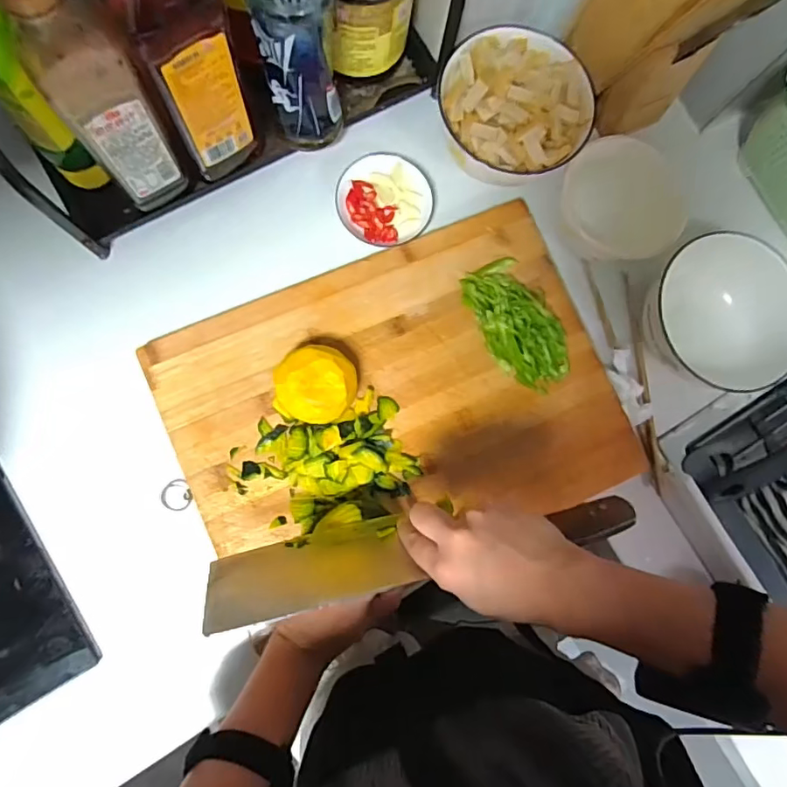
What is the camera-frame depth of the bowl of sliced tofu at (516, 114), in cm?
51.3
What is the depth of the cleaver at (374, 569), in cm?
39.2
